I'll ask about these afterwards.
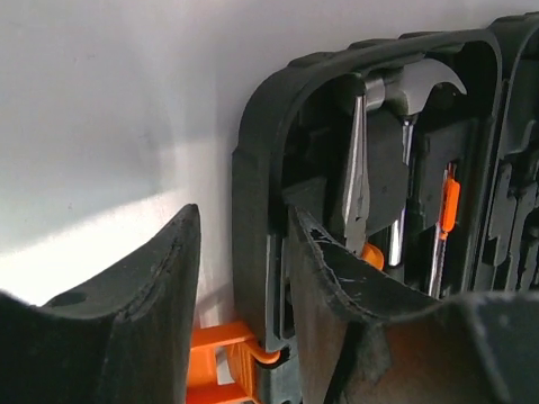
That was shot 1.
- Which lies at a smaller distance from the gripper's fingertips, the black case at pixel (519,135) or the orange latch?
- the orange latch
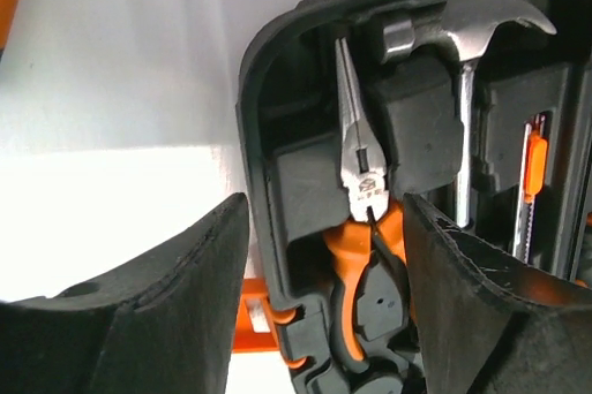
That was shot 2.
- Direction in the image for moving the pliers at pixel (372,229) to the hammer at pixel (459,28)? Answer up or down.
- up
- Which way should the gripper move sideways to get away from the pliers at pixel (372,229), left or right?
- left
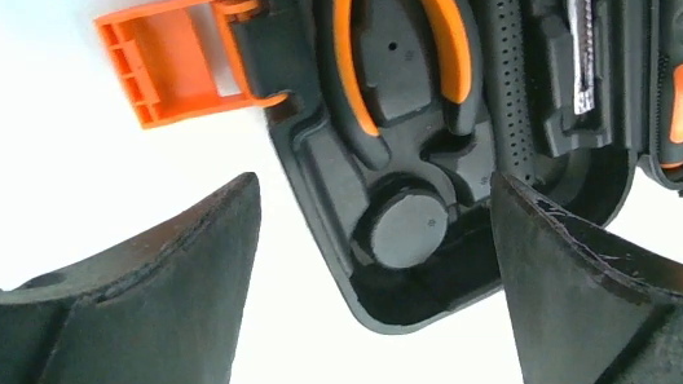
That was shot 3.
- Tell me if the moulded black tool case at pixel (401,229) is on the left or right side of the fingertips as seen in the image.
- right
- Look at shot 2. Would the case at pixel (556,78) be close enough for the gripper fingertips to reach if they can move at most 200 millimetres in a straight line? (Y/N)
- Y
